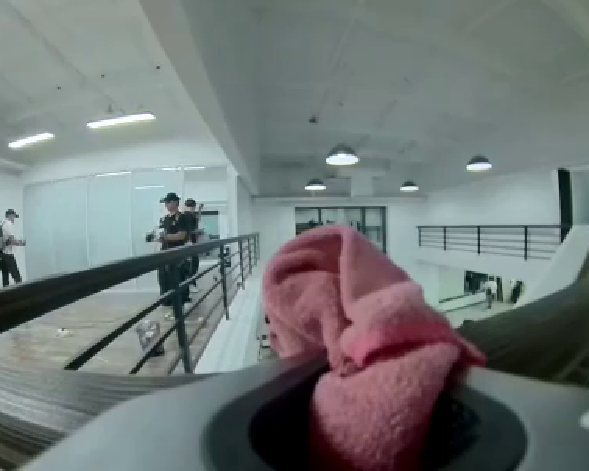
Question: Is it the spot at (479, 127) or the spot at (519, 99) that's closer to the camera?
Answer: It looks like the spot at (519, 99) is nearer.

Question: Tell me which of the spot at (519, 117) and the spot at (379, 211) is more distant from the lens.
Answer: The spot at (379, 211) lies farther out.

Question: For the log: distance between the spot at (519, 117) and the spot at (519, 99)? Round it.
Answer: ~0.6m

